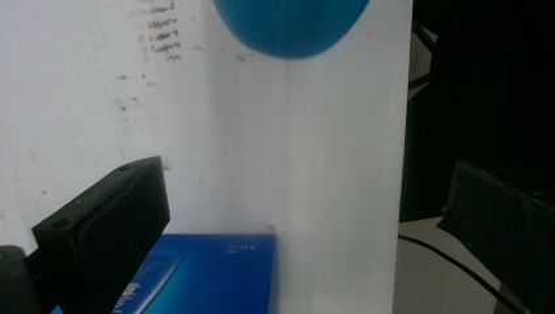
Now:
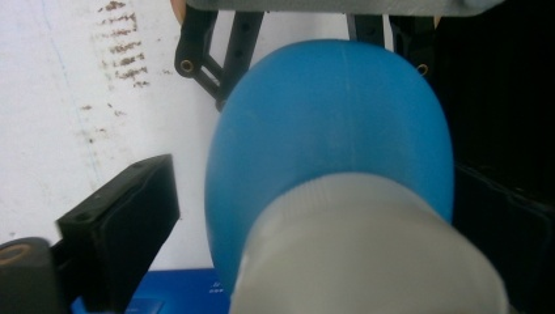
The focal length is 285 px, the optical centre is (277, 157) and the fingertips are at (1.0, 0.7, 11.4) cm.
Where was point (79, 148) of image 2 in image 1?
[112, 115]
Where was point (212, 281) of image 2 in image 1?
[227, 244]
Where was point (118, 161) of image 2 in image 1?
[147, 128]
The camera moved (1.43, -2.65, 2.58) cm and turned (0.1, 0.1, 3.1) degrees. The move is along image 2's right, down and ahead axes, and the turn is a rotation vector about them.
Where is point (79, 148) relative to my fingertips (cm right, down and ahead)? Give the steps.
In image 1: (112, 115)
Lens distortion: small
Without the rotation = (112, 115) rotated by (-0.1, -0.1, -3.1) degrees = (109, 124)
Disparity in x = 109 − 79 = 30 px
Pixels from centre = 109 − 277 = -168 px
Depth = (focal length × move right − pixels from centre × move ahead) / disparity = (285 × 1.43 − (-168) × 2.58) / 30 = (407.55 − (-433.44)) / 30 = 840.99 / 30 = 28.0 cm
Right of the camera ≈ -19.7 cm
Down from the camera ≈ -0.9 cm
Offset = (right, down, depth) − fingertips = (-19.7, -0.9, 28.0) − (1.0, 0.7, 11.4) = (-20.7, -1.6, 16.6) cm
Would closing now pinch that exact spot? no
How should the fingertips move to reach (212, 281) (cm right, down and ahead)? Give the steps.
In image 1: (227, 244)
Lens distortion: small
Without the rotation = (227, 244) rotated by (-0.1, -0.1, -3.1) degrees = (231, 247)
Disparity in y = 247 − 281 = -34 px
Pixels from centre = 247 − 157 = 90 px
Depth = (focal length × move down − pixels from centre × move ahead) / disparity = (285 × (-2.65) − 90 × 2.58) / (-34) = (-755.25 − 232.2) / (-34) = -987.45 / (-34) = 29.0 cm
Right of the camera ≈ -6.7 cm
Down from the camera ≈ 12.8 cm
Offset = (right, down, depth) − fingertips = (-6.7, 12.8, 29.0) − (1.0, 0.7, 11.4) = (-7.7, 12.1, 17.6) cm
Would closing now pinch that exact spot? no
